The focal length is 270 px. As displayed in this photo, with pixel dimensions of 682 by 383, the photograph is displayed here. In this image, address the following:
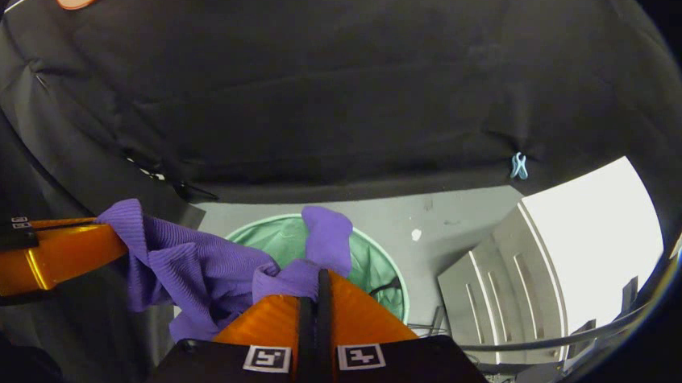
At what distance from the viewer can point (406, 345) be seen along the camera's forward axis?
70 mm

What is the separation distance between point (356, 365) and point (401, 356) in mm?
14

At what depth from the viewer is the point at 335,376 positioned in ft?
0.187

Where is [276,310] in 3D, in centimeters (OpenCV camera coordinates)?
(-2.6, 5.9, 10.1)

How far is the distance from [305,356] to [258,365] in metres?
0.017

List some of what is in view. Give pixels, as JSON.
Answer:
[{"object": "green hamper", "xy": [384, 270]}]

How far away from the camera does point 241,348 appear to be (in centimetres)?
6.5

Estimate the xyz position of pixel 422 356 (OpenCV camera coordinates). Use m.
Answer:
(0.027, 0.056, 0.063)

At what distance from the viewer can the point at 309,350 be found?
0.240 feet

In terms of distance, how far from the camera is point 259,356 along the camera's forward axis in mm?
63

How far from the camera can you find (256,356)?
0.063 metres

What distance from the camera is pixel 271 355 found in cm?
6.5

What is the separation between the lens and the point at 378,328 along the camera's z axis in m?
0.089

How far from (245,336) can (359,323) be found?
1.75 inches

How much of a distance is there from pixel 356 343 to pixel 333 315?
0.073ft
